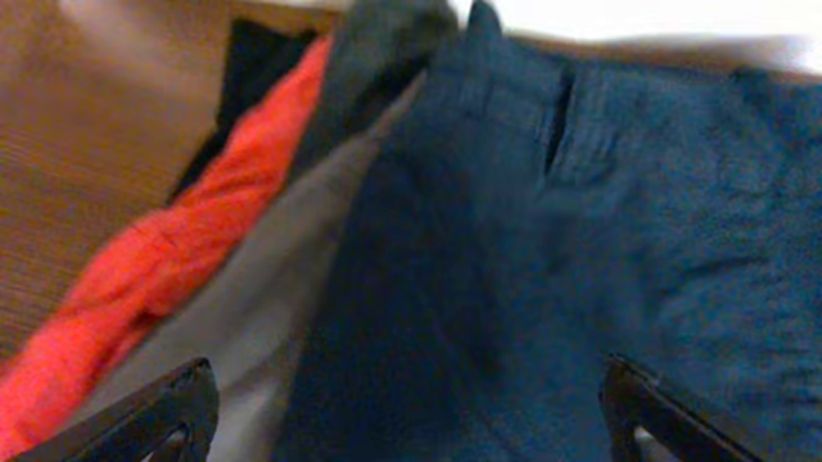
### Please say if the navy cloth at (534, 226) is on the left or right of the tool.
Right

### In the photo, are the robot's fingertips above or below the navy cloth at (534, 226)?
Below

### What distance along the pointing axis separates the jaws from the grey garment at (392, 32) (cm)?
13.6 centimeters

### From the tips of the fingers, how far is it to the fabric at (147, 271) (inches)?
5.1 inches

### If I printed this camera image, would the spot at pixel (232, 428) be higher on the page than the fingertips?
No

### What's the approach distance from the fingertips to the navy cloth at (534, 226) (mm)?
89 millimeters

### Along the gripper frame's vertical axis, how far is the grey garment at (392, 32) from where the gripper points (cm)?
Up by 7.0 centimeters

